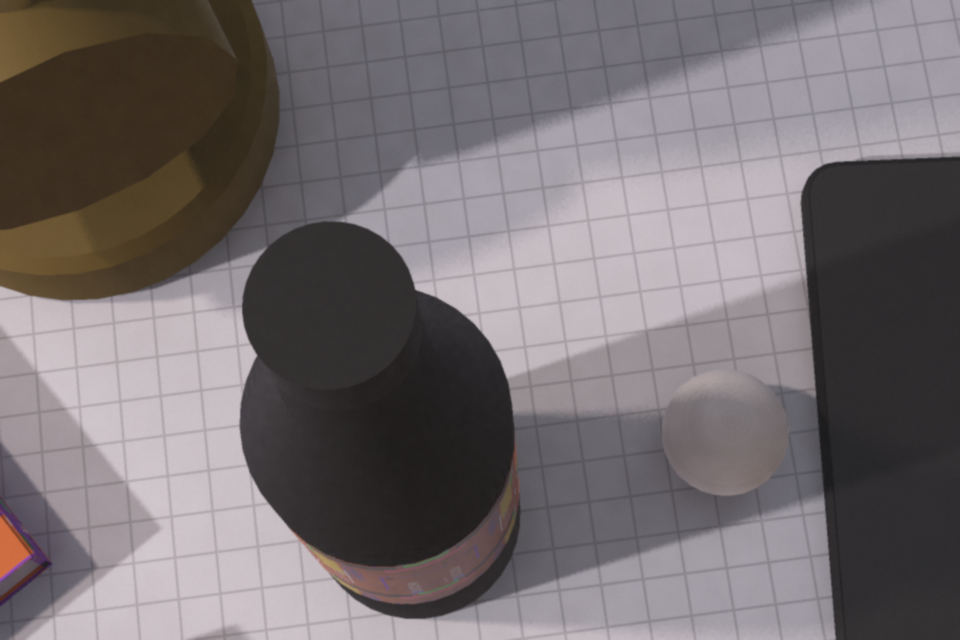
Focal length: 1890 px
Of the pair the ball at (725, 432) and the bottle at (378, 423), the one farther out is the ball.
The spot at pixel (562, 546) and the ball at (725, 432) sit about 6 cm from each other.
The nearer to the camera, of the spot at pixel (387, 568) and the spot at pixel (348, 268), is the spot at pixel (348, 268).
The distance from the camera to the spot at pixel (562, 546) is 54 cm.
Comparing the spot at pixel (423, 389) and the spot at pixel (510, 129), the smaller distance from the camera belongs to the spot at pixel (423, 389).
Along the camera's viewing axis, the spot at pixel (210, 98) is 49 cm out.
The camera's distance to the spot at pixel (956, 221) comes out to 56 cm.
